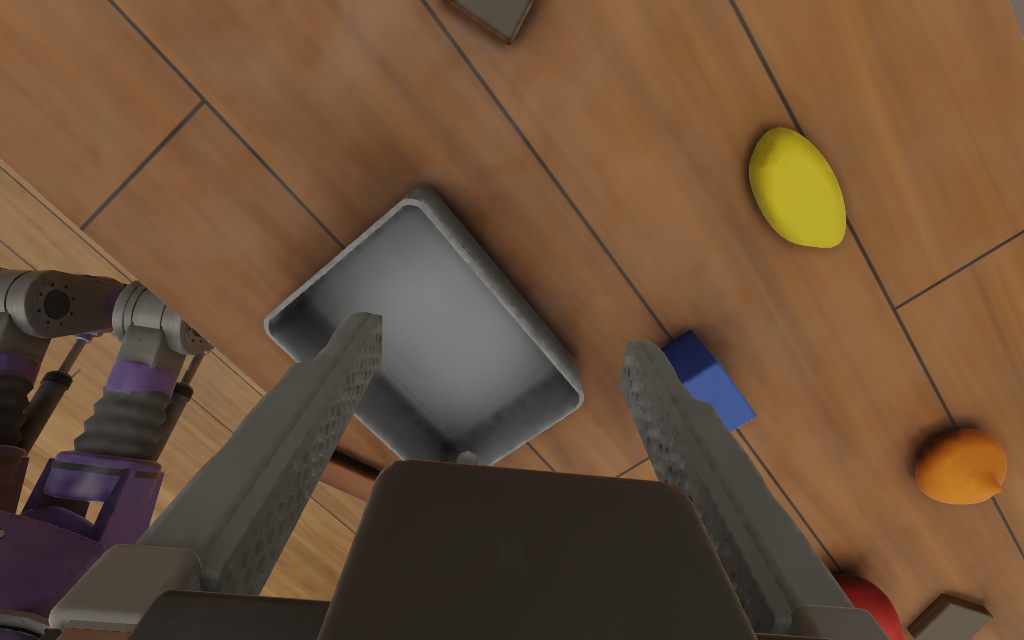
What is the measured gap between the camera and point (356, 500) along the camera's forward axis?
1.359 m

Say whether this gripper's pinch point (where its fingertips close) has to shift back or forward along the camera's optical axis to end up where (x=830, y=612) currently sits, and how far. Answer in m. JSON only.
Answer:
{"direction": "back", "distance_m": 0.094}

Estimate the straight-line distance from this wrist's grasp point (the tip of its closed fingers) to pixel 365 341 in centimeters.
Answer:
4.7

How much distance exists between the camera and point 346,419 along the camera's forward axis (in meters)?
0.129

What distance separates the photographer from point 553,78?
0.282m

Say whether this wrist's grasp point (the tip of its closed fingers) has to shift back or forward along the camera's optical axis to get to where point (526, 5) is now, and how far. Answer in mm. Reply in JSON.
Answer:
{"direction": "forward", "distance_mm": 76}

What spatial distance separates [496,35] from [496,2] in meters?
0.020

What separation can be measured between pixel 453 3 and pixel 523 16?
35 millimetres

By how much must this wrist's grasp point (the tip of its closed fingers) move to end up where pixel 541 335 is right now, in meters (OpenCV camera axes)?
(0.020, -0.001, 0.134)

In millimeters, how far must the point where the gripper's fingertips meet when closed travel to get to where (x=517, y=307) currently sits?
127

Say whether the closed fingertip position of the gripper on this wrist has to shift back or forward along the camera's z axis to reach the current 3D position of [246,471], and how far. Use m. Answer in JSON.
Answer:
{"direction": "back", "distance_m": 0.080}

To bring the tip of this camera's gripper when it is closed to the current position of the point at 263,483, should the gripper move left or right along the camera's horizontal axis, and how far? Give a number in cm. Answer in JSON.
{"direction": "left", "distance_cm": 4.1}

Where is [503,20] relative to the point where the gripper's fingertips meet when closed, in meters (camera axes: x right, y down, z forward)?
(-0.002, -0.158, 0.078)

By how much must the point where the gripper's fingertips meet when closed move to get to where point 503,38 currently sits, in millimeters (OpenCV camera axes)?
(-2, -155, 89)

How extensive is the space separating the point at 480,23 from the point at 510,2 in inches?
0.82

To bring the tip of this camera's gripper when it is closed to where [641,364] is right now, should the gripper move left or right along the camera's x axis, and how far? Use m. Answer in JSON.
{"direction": "right", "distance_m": 0.042}

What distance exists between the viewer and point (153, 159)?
296mm

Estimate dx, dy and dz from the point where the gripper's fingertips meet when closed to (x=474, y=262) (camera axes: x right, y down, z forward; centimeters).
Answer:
(-1.8, -4.1, 10.5)

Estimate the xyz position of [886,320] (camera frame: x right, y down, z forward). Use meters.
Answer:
(0.256, 0.000, 0.342)

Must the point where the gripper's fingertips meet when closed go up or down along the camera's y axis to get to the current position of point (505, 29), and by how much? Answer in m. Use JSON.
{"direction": "up", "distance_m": 0.154}
